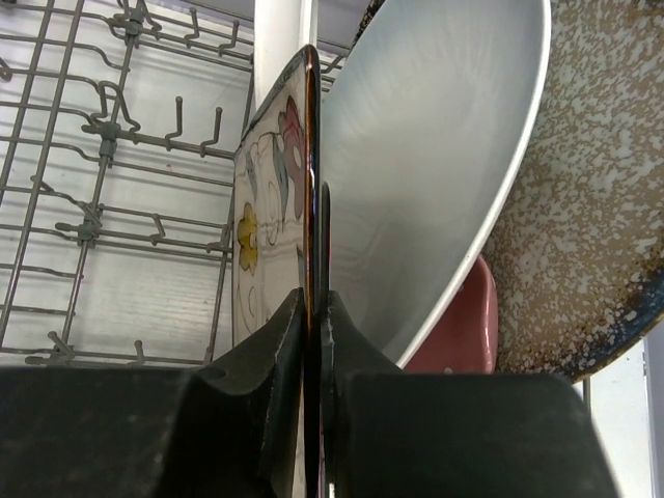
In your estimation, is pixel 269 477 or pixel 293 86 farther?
pixel 293 86

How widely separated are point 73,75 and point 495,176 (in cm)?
36.4

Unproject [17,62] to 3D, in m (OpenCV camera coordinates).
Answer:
(-0.275, -0.168, 0.351)

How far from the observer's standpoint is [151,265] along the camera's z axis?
0.36 meters

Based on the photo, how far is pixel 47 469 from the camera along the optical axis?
30 millimetres

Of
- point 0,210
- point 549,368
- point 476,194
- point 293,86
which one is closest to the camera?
point 293,86

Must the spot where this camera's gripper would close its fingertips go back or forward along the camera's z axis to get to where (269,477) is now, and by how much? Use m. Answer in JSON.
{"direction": "back", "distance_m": 0.084}

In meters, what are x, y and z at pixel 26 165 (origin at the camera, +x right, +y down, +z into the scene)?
(-0.255, -0.075, 0.335)

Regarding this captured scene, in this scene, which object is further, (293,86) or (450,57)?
(450,57)

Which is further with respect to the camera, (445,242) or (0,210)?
(0,210)

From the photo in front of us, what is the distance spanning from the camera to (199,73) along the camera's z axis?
388mm

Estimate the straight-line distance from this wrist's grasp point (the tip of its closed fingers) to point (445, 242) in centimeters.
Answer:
6.0

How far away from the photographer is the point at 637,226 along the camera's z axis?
183mm

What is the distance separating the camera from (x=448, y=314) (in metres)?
0.23

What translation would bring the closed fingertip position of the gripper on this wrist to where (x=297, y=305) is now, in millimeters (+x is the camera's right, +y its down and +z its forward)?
(-4, -1, -27)

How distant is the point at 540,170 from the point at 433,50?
9.4cm

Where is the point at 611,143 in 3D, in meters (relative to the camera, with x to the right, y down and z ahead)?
(0.141, -0.056, 0.203)

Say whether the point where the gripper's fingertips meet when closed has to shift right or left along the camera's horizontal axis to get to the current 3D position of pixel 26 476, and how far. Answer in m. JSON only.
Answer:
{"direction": "left", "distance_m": 0.016}

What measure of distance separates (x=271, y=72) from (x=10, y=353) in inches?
11.30

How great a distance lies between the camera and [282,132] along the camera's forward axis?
0.477 feet

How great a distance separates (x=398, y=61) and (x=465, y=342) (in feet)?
0.56

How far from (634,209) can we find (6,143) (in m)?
0.44

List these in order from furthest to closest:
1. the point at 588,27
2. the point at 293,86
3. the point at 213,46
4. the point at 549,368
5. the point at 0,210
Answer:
the point at 213,46
the point at 0,210
the point at 588,27
the point at 549,368
the point at 293,86

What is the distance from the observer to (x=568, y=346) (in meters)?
0.20

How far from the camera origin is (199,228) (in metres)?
0.36

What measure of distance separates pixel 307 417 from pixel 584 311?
0.519 ft

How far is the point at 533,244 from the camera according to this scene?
234mm
